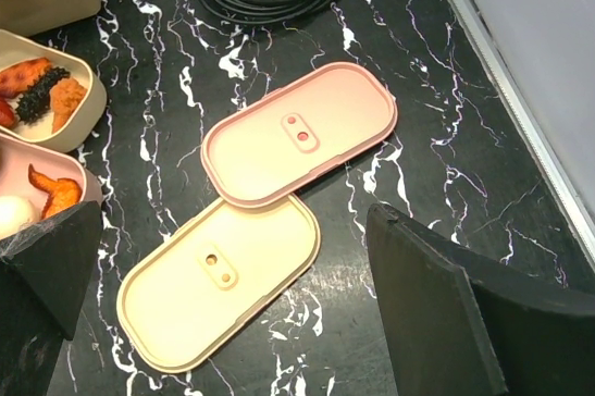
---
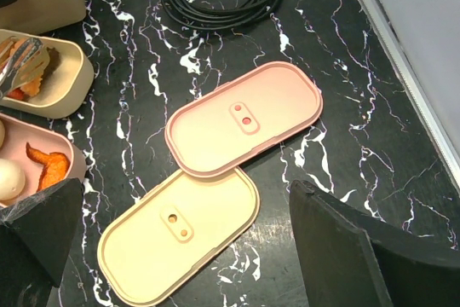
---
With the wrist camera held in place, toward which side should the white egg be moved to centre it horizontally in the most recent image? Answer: Right.
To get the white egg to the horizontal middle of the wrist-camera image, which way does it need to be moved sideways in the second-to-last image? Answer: Right.
